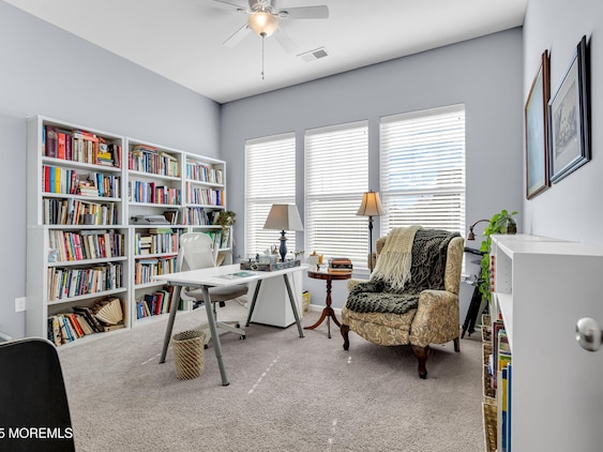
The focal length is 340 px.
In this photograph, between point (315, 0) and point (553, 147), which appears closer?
point (553, 147)

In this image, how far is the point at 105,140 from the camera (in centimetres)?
353

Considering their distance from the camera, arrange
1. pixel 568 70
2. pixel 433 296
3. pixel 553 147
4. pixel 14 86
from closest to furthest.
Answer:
pixel 568 70 → pixel 553 147 → pixel 433 296 → pixel 14 86

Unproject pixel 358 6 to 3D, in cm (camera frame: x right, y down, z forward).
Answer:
(48, -184, 281)

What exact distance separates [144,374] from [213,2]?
106 inches

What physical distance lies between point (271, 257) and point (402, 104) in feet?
7.24

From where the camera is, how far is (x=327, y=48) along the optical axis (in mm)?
3461

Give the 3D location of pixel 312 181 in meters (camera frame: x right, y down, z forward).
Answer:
(0.14, -0.57, 4.31)

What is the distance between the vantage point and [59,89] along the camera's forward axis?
3.21m

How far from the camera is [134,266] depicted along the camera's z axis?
3.58m

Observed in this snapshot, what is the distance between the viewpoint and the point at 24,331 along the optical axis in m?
3.00

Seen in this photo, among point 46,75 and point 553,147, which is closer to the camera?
point 553,147

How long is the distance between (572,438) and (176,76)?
4.66 metres

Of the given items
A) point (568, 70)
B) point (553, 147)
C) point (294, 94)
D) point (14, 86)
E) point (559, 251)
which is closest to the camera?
point (559, 251)

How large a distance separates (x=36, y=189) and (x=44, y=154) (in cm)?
31

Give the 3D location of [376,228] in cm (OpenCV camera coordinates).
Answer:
(86, 3, 383)

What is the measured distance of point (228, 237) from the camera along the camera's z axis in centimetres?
482

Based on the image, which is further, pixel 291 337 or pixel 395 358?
pixel 291 337

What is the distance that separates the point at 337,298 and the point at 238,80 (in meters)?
2.99

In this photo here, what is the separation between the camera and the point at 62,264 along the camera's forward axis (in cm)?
301

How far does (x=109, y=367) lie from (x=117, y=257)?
1.26 meters

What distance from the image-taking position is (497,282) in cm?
160

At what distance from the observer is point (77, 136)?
125 inches
